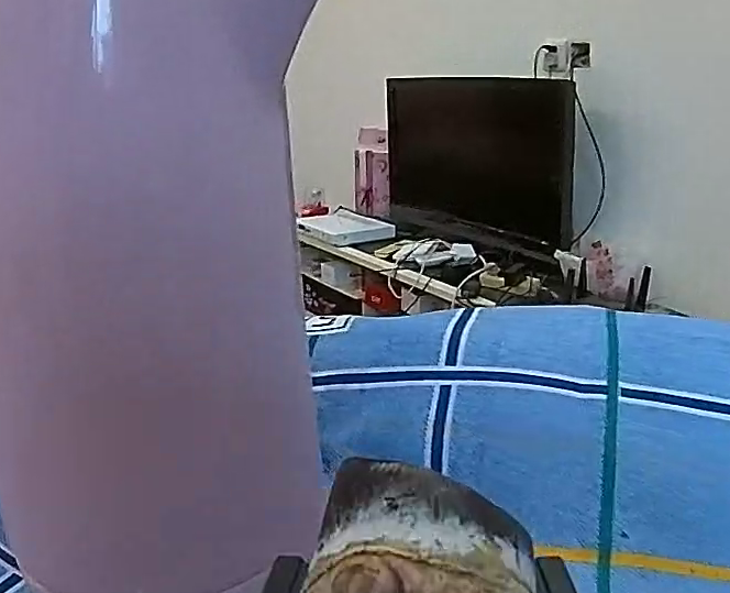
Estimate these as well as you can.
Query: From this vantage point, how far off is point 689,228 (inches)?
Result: ~57.8 inches
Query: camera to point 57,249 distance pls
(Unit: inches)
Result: ~7.0 inches
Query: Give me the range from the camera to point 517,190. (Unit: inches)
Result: ~70.1 inches
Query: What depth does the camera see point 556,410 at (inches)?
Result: ~11.1 inches
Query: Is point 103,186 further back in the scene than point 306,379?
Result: no
